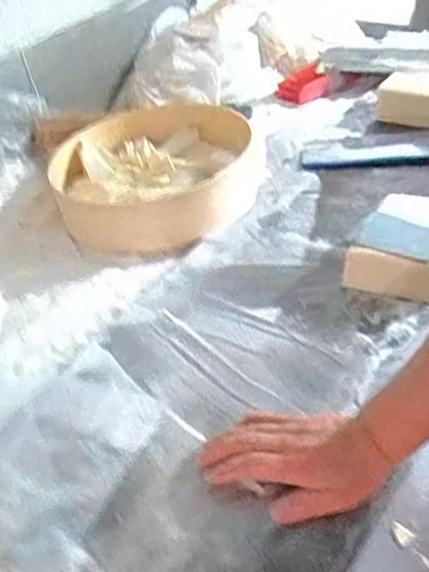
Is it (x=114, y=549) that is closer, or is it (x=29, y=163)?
(x=114, y=549)

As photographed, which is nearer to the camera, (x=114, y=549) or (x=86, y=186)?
(x=114, y=549)

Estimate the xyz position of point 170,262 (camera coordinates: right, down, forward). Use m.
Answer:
(-0.062, -0.032, 0.861)

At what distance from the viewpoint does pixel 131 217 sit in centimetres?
84.3

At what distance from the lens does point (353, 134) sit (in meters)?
1.112

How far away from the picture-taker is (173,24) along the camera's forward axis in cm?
132.2

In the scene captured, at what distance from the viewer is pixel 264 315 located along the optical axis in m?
0.733

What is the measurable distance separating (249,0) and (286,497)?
1254 millimetres

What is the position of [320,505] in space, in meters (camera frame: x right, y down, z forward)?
(0.088, 0.183, 0.501)

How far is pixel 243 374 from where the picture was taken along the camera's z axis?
0.652m

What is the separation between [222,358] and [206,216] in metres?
0.257

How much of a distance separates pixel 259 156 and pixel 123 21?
0.398 metres

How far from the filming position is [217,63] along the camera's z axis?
4.054 ft

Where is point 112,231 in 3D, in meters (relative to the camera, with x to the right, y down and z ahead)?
(-0.140, -0.073, 0.845)

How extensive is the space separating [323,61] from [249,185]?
13.04 inches

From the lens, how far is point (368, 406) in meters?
0.534

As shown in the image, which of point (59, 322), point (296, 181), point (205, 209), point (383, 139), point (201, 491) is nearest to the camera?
point (201, 491)

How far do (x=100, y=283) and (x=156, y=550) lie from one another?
413 mm

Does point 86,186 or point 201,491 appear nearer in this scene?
point 201,491

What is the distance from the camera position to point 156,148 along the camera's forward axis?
3.494 feet

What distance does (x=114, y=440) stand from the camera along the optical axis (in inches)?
23.22

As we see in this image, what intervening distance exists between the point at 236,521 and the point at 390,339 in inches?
11.01

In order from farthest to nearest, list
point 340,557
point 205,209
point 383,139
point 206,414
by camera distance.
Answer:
1. point 383,139
2. point 205,209
3. point 206,414
4. point 340,557
